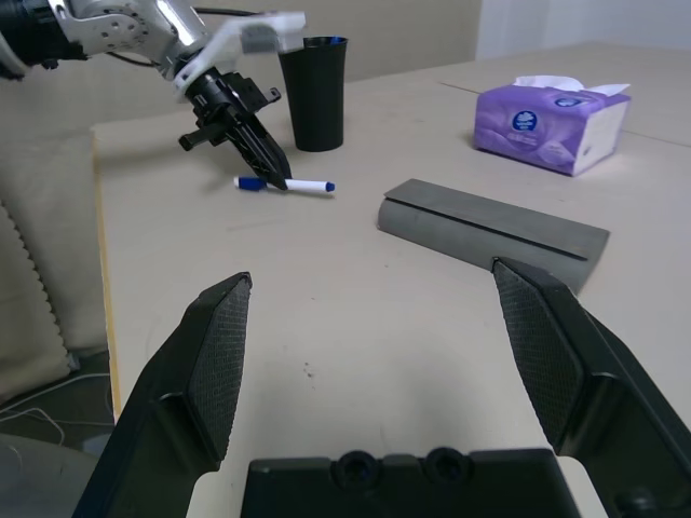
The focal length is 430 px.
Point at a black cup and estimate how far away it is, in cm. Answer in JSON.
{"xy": [313, 92], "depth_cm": 47.0}
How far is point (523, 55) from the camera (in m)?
0.935
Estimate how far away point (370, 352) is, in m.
0.241
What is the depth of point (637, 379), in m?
0.076
